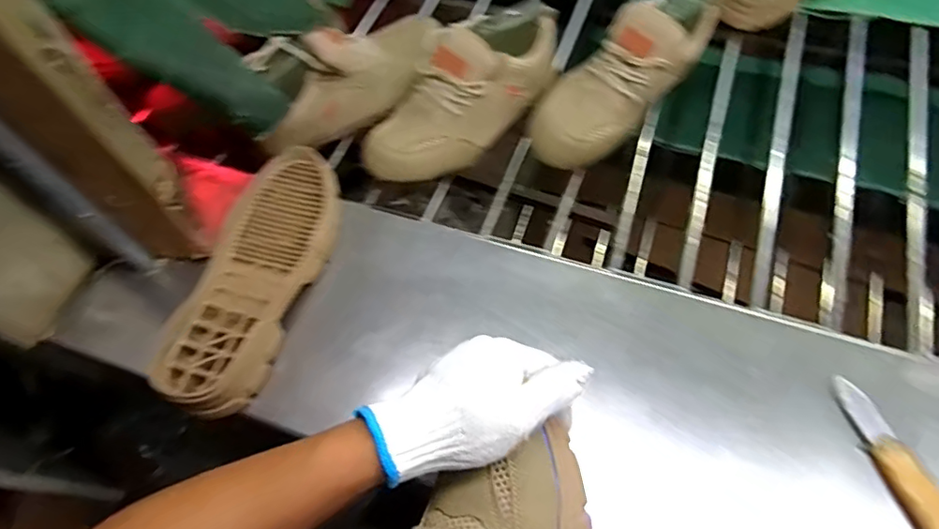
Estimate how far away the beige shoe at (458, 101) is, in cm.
62.9
